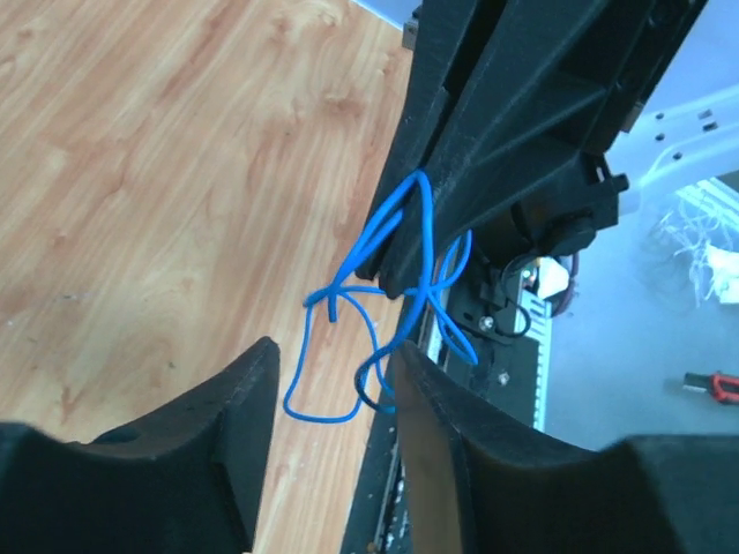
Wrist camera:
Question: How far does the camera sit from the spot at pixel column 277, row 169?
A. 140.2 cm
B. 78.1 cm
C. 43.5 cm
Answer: C

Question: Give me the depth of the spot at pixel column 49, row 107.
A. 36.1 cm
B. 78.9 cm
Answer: A

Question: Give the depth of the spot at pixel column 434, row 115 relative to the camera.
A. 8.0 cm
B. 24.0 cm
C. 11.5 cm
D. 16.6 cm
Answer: C

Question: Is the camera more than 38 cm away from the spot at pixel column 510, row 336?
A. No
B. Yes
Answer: B

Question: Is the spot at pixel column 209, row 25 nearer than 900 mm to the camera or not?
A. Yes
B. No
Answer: A

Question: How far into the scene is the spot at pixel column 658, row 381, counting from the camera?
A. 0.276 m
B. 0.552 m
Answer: B

